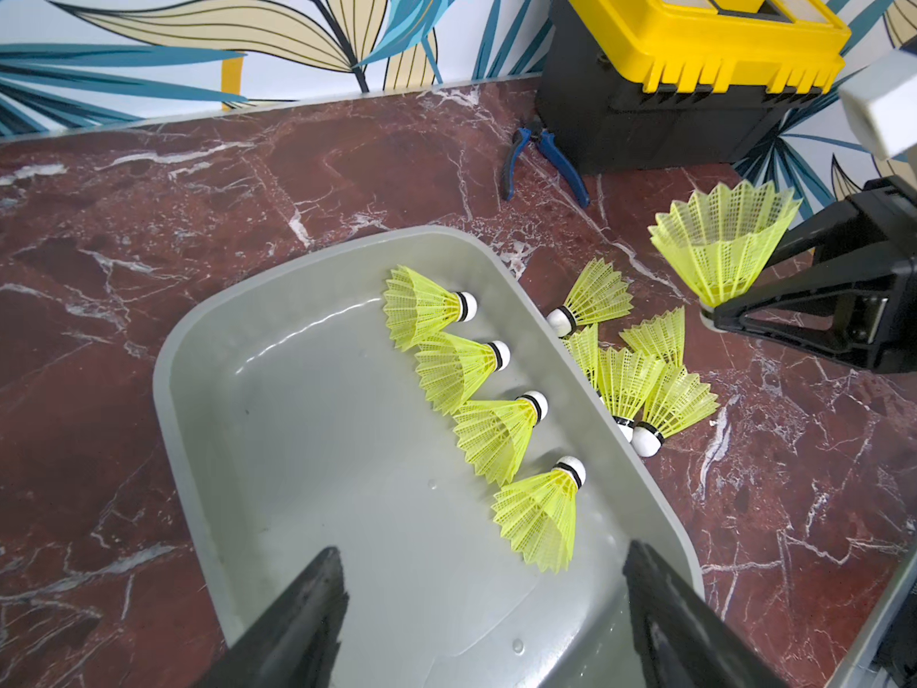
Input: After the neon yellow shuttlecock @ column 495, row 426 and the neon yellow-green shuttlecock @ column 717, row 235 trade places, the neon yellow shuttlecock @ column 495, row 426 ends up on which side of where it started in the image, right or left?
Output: right
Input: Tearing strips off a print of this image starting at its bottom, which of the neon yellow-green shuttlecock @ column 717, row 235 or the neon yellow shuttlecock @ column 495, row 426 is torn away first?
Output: the neon yellow shuttlecock
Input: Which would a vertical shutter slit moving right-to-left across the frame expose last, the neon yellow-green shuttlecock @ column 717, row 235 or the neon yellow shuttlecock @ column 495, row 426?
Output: the neon yellow shuttlecock
